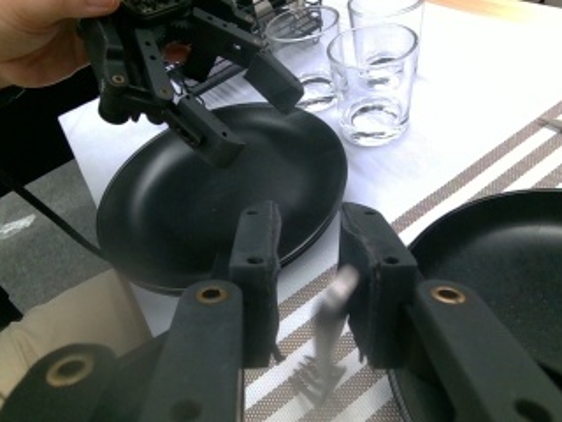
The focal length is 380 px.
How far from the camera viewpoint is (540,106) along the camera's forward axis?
0.345 meters

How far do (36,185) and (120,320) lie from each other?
1.456 metres

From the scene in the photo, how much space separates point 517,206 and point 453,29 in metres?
0.309

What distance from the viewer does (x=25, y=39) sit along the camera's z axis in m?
0.226

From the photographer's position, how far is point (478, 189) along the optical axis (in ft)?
0.980

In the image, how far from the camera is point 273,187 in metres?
0.324

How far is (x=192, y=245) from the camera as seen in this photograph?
0.977 ft

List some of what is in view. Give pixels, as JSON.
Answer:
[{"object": "silver fork", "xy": [332, 326]}]

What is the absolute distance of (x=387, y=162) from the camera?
1.112 feet

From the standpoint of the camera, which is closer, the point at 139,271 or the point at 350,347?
the point at 350,347

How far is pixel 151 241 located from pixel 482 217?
245mm

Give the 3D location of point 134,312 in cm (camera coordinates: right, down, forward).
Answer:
(-15.2, 10.5, 39.3)

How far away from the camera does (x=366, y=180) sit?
330 mm

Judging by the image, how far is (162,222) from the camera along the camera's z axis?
0.323 m

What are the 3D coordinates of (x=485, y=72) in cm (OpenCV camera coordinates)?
(21.1, -14.3, 39.5)

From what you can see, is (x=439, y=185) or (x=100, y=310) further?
(x=100, y=310)

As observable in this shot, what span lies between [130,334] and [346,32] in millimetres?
353

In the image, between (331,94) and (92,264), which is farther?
(92,264)
